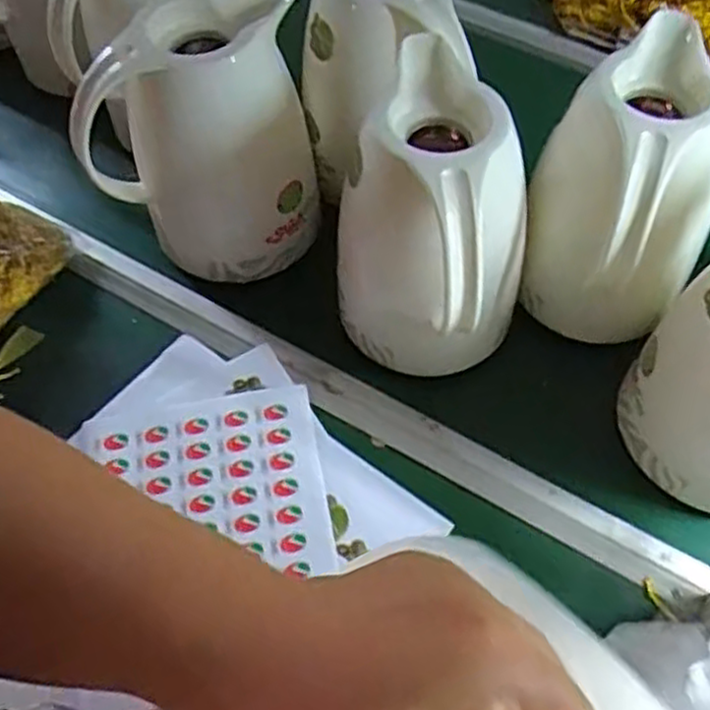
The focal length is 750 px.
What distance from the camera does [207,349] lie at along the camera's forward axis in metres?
0.681

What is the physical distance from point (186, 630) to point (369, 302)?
0.420 m

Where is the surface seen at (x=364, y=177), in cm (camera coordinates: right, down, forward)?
(0.7, -12.9, 53.6)

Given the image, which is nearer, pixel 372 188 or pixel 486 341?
pixel 372 188

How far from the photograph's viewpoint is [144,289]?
716mm

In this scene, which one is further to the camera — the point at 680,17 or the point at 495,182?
the point at 680,17

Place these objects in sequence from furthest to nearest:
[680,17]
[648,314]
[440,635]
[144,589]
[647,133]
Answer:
1. [648,314]
2. [680,17]
3. [647,133]
4. [144,589]
5. [440,635]

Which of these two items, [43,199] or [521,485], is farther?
[43,199]

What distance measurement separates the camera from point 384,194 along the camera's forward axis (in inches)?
21.35

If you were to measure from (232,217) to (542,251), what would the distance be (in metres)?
0.278

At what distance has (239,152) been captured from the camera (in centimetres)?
63.2

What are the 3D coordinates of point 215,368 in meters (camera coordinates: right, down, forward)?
(-0.122, 0.011, 0.669)

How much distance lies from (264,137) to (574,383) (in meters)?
0.344

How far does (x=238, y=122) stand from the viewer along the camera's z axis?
614 millimetres

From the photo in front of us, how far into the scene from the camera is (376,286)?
2.008ft

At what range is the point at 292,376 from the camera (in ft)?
2.160

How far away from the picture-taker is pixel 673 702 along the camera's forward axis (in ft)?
1.676

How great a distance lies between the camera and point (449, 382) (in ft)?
2.203

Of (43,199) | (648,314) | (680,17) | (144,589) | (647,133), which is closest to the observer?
(144,589)

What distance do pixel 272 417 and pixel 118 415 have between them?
129 mm

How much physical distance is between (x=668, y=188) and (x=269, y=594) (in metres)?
0.400

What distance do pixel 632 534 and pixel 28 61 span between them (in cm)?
75.7

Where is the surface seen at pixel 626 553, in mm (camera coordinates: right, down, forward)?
(211, 153, 576)
